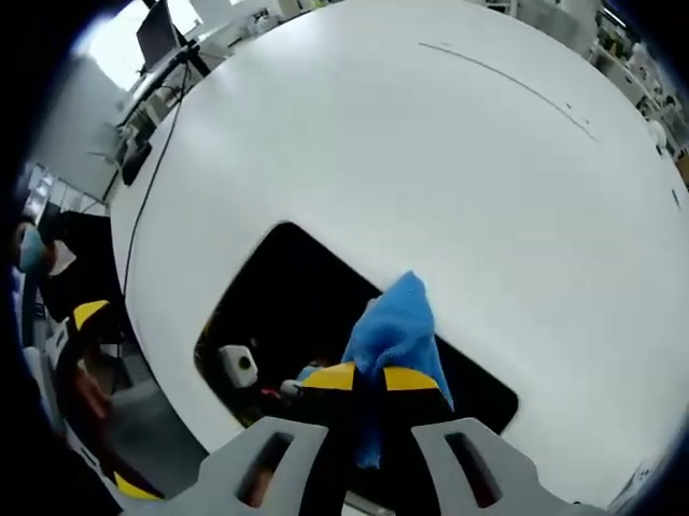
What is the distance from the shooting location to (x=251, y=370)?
0.468ft

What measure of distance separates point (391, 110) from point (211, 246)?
0.688 feet

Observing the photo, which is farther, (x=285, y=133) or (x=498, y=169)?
(x=285, y=133)

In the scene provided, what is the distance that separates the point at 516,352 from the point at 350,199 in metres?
0.163

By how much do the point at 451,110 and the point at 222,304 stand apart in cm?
27.0

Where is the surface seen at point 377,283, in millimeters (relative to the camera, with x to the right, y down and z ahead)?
(12, 14, 146)

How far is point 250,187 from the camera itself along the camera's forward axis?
18.3cm

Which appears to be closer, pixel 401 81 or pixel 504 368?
pixel 504 368

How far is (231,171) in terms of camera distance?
0.634 ft

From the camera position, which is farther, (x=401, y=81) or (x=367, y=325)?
(x=401, y=81)

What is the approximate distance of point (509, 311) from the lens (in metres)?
0.128

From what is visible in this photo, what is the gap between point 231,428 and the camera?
0.137m

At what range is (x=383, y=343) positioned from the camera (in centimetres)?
10.7

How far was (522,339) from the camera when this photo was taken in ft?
0.398

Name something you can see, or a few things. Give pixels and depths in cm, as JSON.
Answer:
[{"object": "blue cleaning cloth", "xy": [396, 328], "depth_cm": 10.9}]

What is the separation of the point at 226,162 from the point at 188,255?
0.105m

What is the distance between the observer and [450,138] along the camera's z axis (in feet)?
0.533

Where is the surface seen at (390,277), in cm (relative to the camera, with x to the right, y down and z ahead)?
(2.1, 1.1, 14.6)
